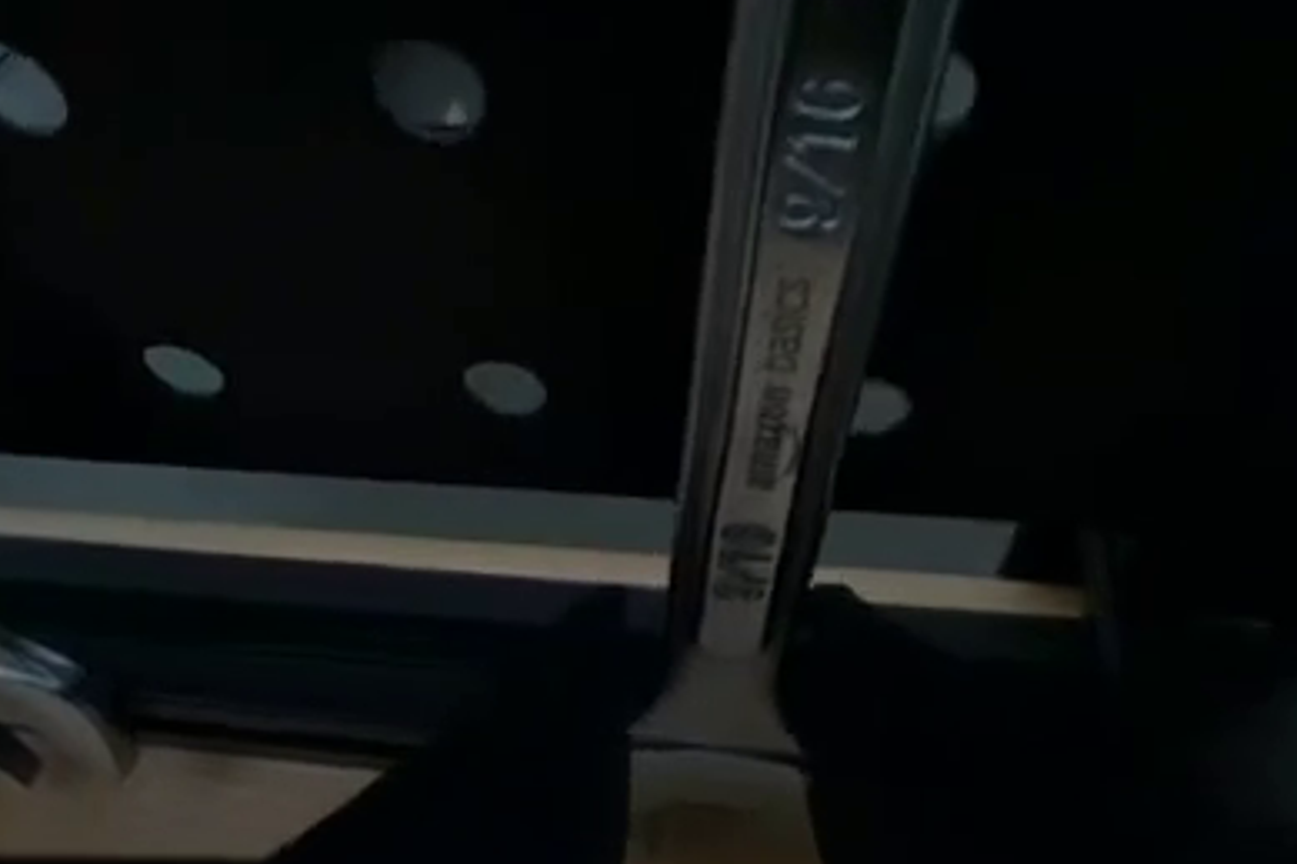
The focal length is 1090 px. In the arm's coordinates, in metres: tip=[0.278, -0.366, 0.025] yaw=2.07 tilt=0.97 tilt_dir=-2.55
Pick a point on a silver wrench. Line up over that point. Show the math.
Silver wrench: at (785, 295)
Spot straight below the gripper: (711, 615)
Offset right in the image: about 0.007 m
Offset up in the image: about -0.002 m
Image right, in the arm's axes = (cos(yaw), sin(yaw)) = (cos(2.07), sin(2.07)) = (-0.479, 0.878)
Image up, in the arm's axes = (-sin(yaw), cos(yaw)) = (-0.878, -0.479)
Move = offset right * image right + offset up * image up = 0.007 * (-0.479, 0.878) + (-0.002) * (-0.878, -0.479) = (-0.002, 0.007) m
New position = tip + move = (0.278, -0.366) + (-0.002, 0.007) = (0.276, -0.359) m
Distance to move = sqrt((-0.002)^2 + 0.007^2) = 0.007 m
Lined up before moving (within 0.02 m)? 0.007 < 0.02, so yes
